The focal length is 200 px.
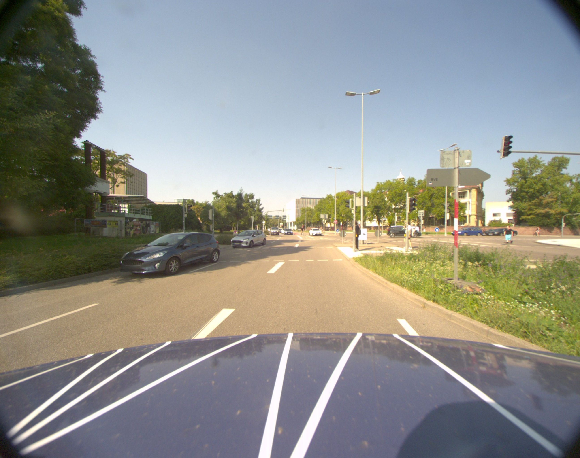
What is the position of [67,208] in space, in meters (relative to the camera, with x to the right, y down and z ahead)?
(-16.04, -1.62, 14.63)

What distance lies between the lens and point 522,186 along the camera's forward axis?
59053 mm

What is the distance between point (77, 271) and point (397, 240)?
24133 millimetres

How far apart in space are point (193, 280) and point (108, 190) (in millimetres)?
27678

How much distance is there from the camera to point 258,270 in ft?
26.4

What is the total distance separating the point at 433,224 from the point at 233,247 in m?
80.0

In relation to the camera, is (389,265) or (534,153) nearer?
(389,265)

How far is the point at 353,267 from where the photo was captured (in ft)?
26.7

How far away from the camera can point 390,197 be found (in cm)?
6991

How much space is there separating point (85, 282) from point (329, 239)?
22.3 metres

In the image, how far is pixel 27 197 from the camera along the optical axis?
5.85 m

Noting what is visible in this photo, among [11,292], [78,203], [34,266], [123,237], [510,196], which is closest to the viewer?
[11,292]

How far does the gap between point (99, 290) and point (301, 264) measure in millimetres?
6786

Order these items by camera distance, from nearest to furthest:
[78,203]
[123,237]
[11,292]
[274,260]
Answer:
[11,292] → [274,260] → [78,203] → [123,237]

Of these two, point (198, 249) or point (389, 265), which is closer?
point (389, 265)

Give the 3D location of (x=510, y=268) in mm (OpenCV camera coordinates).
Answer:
(6091, 1033, 5646)

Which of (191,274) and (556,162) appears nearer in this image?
(191,274)

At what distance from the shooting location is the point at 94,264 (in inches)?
284

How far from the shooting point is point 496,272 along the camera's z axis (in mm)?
5309

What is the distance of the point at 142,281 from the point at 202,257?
7.32 ft

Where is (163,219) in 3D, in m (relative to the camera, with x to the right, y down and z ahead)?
(-25.08, -2.27, 40.02)

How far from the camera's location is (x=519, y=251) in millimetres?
12293

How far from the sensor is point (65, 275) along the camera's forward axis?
251 inches
